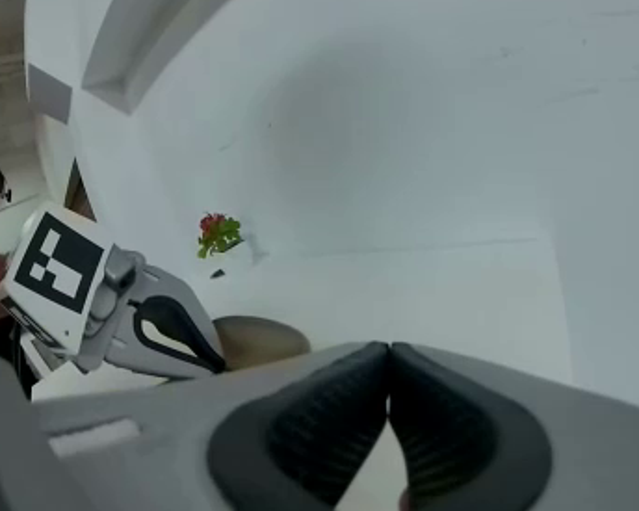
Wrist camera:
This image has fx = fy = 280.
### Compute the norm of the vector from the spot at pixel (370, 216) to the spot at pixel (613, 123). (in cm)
40

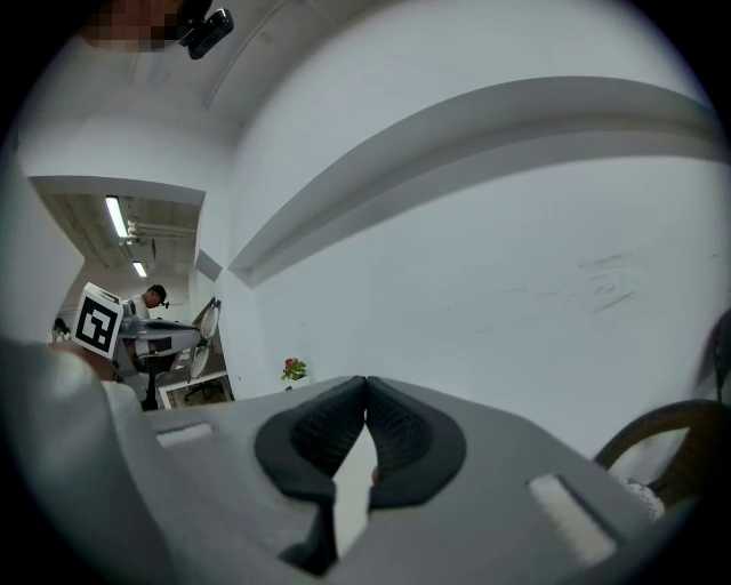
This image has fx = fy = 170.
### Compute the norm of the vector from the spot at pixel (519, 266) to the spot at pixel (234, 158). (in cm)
208

